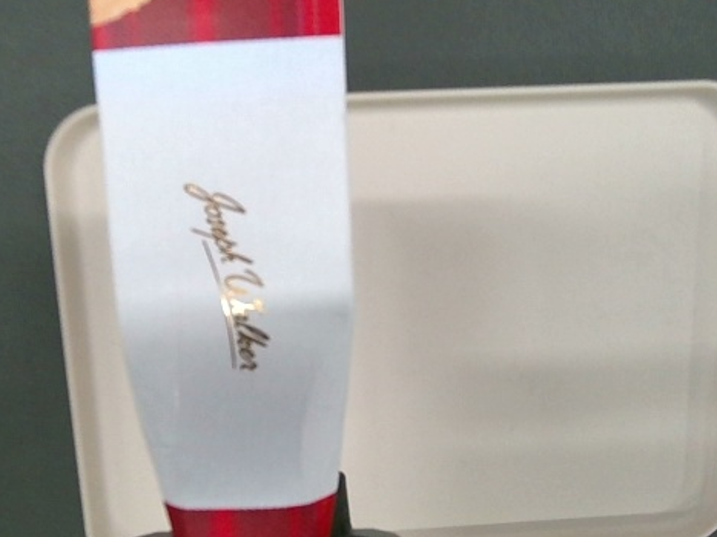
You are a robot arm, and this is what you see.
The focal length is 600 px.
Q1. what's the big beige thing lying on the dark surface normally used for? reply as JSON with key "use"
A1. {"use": "holding or carrying items"}

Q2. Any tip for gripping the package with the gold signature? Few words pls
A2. grip gently, avoid crushing it

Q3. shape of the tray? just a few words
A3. rectangle with rounded corners

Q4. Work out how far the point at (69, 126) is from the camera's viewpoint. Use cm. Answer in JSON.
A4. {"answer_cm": 30.7}

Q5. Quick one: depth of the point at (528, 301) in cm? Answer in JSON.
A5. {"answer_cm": 34.6}

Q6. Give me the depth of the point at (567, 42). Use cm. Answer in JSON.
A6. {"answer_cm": 33.4}

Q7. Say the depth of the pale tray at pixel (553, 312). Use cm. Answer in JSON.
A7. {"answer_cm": 34.8}

